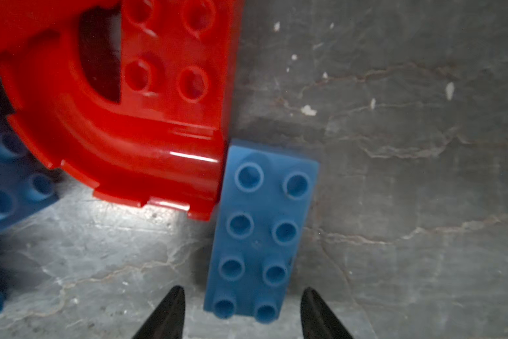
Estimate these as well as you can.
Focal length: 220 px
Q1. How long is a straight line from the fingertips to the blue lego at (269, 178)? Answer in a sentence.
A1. The blue lego at (269, 178) is 5.3 cm away.

